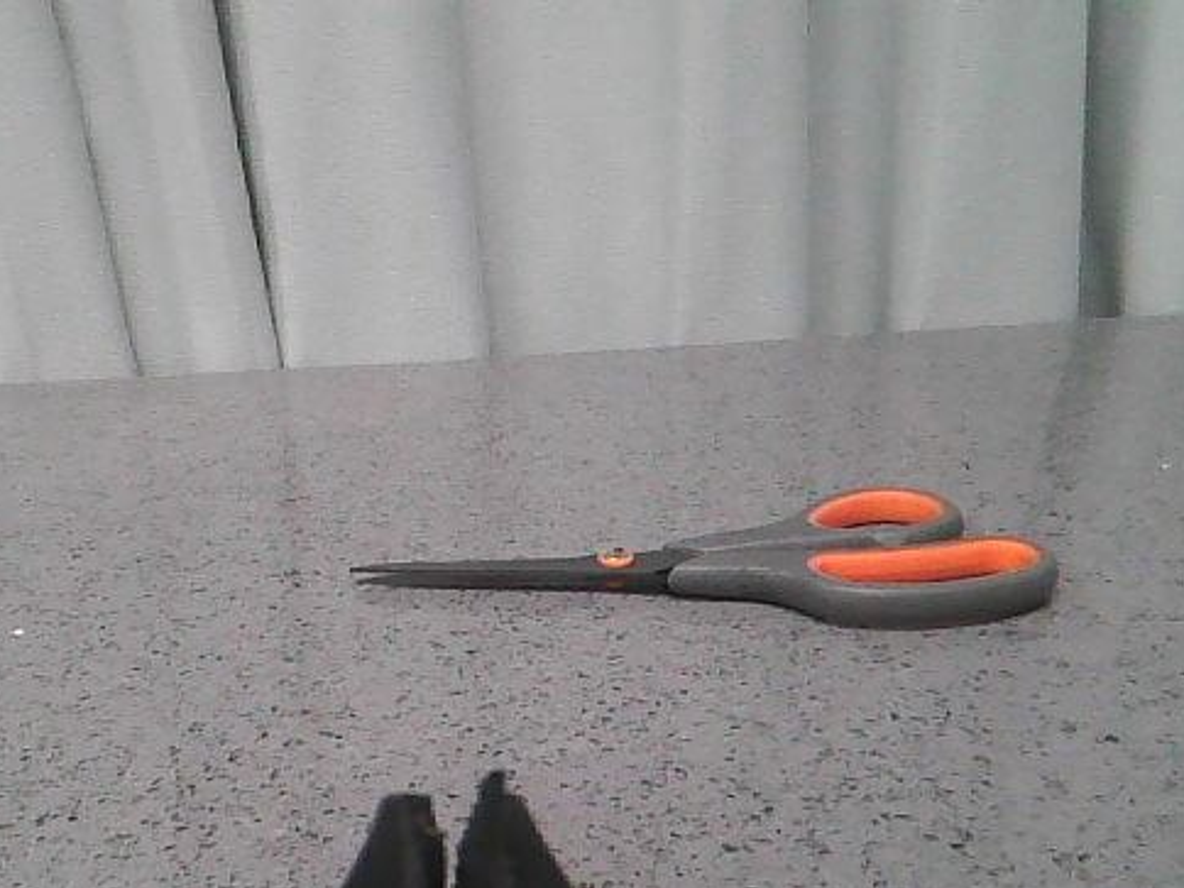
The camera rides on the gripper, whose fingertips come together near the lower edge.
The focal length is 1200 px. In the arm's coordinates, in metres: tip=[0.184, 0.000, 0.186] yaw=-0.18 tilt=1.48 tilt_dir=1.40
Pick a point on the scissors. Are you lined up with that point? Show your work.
Scissors: pixel (781, 558)
Spot straight below the gripper: below the picture
Offset right in the picture ≈ 0.096 m
Offset up in the picture ≈ 0.223 m
Picture right, in the arm's axes = (cos(yaw), sin(yaw)) = (cos(-0.18), sin(-0.18)) = (0.984, -0.179)
Picture up, in the arm's axes = (-sin(yaw), cos(yaw)) = (0.179, 0.984)
Move = offset right * picture right + offset up * picture up = 0.096 * (0.984, -0.179) + 0.223 * (0.179, 0.984) = (0.134, 0.202) m
New position = tip + move = (0.184, 0.000) + (0.134, 0.202) = (0.318, 0.202) m
Length of the move = sqrt(0.134^2 + 0.202^2) = 0.242 m
Lined up (within 0.02 m)? 0.242 >= 0.02, so no
